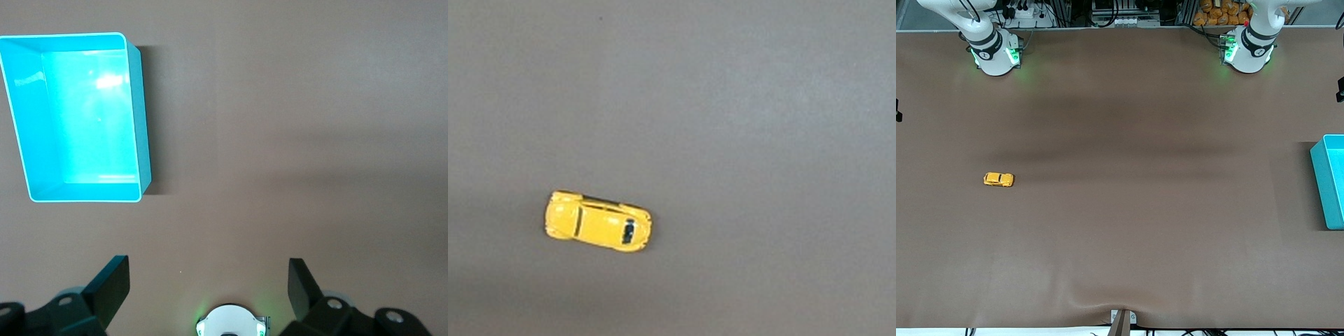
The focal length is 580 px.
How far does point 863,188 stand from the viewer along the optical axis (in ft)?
1.915

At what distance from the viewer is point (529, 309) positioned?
60.2 centimetres

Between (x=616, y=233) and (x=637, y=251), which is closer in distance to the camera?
(x=616, y=233)

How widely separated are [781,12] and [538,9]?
23.6 cm

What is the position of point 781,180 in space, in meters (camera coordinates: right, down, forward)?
(0.110, 0.014, 0.586)

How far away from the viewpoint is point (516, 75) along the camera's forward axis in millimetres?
591

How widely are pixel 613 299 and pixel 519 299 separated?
10.0 centimetres

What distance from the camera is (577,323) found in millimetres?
601

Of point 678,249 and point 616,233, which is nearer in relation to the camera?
point 616,233

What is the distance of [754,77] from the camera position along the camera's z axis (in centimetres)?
58.2

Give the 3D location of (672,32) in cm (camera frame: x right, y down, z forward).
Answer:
(0.0, -13.1, 58.3)

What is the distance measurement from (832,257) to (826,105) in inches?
6.02

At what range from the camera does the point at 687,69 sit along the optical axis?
23.02 inches

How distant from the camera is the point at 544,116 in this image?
59.2 centimetres

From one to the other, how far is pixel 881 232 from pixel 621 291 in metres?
0.275

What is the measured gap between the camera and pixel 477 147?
595 mm

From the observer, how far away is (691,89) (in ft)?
1.920

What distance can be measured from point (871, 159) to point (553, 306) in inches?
14.15

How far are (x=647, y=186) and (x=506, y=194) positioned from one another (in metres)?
0.146

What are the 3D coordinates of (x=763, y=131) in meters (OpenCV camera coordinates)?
(0.091, -0.036, 0.585)
